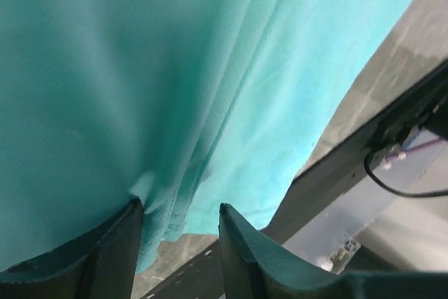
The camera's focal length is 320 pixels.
Operator: Left or right: which way must the jaws travel to line up with the teal cloth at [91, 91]?
Robot: Left
